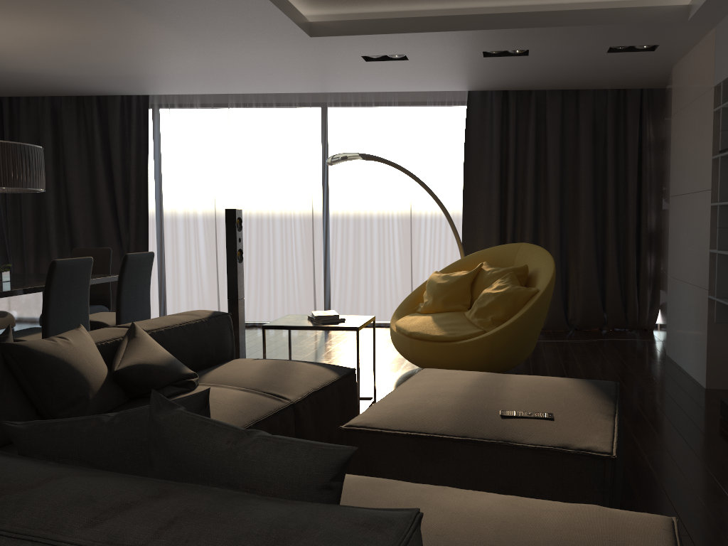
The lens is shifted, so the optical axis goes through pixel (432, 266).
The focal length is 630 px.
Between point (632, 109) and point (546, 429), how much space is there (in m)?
4.83

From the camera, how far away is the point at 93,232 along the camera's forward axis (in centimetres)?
693

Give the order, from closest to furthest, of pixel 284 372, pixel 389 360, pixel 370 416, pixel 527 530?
pixel 527 530, pixel 370 416, pixel 284 372, pixel 389 360

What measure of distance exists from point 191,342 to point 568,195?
174 inches

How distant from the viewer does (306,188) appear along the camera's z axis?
6959 mm

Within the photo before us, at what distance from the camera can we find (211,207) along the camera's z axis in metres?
7.00

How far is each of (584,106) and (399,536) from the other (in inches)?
234

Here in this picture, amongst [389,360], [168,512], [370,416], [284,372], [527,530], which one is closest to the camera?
[168,512]

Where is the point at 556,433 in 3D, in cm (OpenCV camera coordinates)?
(46, 62, 232)

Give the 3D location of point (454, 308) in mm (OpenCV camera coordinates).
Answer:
(173, 328, 4959)

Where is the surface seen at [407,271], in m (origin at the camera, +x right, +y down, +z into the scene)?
(-0.29, 0.06, 6.97)

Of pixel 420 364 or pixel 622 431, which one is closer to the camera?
pixel 622 431

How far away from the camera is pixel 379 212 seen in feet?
22.9

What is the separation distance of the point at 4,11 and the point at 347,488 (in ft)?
12.8

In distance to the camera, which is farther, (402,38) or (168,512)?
(402,38)

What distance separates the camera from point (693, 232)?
4.74m

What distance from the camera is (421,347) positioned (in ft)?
14.9

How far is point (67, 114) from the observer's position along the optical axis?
6759 mm

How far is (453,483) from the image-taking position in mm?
2307

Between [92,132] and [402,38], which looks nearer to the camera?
[402,38]

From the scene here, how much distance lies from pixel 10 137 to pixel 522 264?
227 inches

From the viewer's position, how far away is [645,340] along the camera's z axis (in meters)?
6.19

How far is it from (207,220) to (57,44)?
2630 mm
